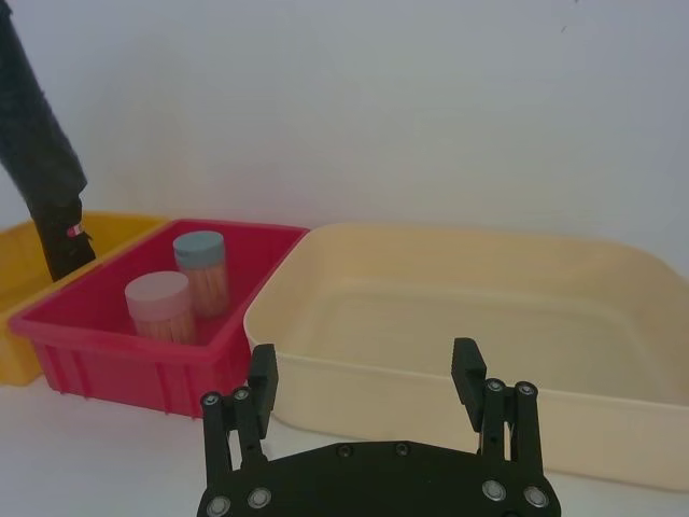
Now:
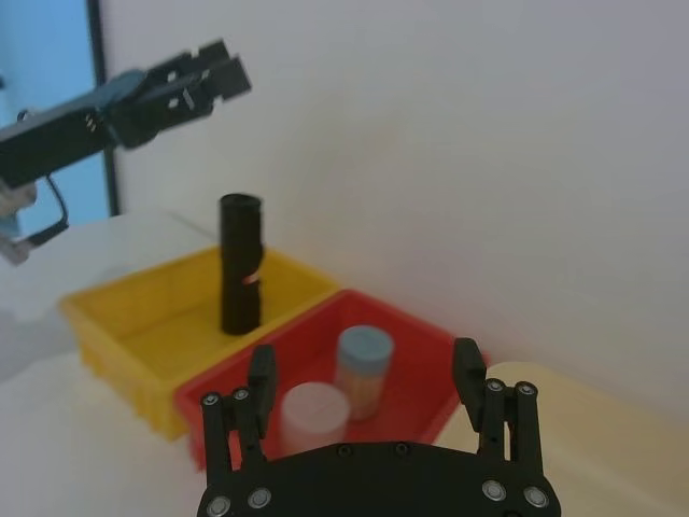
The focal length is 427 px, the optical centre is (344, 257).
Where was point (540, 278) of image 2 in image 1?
[333, 157]
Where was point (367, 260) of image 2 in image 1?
[192, 195]
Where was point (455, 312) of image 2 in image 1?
[280, 213]
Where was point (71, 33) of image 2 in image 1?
out of view
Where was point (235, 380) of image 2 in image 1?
[78, 305]
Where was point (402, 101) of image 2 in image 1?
[174, 34]
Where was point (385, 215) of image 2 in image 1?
[194, 146]
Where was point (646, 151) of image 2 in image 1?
[368, 28]
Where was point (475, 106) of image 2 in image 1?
[236, 23]
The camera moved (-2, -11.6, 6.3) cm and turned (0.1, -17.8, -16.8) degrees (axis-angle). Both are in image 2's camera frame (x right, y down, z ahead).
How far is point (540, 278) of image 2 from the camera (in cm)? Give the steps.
In image 1: (333, 157)
Lens distortion: small
Without the rotation = (333, 157) rotated by (-0.1, 17.8, 16.8) degrees = (499, 174)
Shift in y = 174 - 278 = -104 px
Pixels from centre = 174 - 257 = -83 px
Depth = (focal length × move down - pixels from centre × move ahead) / shift = (427 × (-11.6) - (-83) × 6.3) / (-104) = (-4953.2 - (-522.9)) / (-104) = -4430.3 / (-104) = 42.6 cm
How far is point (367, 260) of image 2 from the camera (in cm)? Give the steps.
In image 1: (192, 195)
Lens distortion: small
Without the rotation = (192, 195) rotated by (-0.1, 17.8, 16.8) degrees = (351, 179)
Shift in y = 179 - 260 = -81 px
Pixels from centre = 179 - 257 = -78 px
Depth = (focal length × move down - pixels from centre × move ahead) / shift = (427 × (-11.6) - (-78) × 6.3) / (-81) = (-4953.2 - (-491.4)) / (-81) = -4461.8 / (-81) = 55.1 cm
